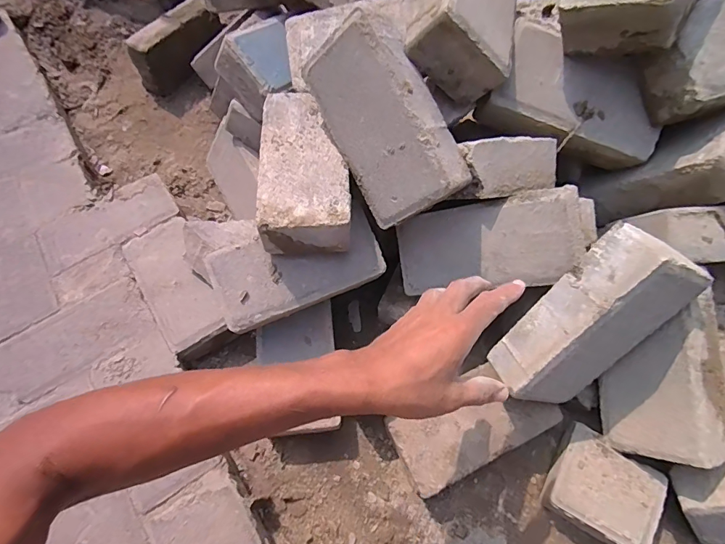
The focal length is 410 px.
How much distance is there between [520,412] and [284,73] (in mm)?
555

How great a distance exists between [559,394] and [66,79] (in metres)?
1.07

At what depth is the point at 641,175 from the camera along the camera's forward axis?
1.666ft

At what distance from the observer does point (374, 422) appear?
1.869ft

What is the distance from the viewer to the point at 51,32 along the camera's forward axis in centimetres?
91.5

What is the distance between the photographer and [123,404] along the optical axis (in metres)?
0.27

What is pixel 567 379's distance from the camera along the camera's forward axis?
0.47 metres

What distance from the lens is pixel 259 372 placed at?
0.976 feet

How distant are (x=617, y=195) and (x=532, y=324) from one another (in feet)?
0.72

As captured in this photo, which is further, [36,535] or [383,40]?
[383,40]

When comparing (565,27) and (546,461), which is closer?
(565,27)

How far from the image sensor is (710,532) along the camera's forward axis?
470mm

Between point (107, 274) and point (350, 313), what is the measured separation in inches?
14.51

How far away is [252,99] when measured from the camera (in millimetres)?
591

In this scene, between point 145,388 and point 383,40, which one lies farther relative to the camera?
point 383,40

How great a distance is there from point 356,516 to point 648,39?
620 millimetres

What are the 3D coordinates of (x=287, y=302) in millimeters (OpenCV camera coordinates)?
(-92, 37, 496)

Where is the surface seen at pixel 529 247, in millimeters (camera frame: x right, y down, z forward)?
(187, -28, 471)

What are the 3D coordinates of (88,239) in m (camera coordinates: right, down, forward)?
(-0.419, -0.050, 0.615)

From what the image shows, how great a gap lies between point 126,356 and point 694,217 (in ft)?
2.33

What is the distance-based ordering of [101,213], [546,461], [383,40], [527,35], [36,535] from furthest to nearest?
[101,213]
[546,461]
[527,35]
[383,40]
[36,535]

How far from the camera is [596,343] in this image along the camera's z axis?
0.43 meters

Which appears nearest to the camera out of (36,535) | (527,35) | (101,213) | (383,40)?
(36,535)
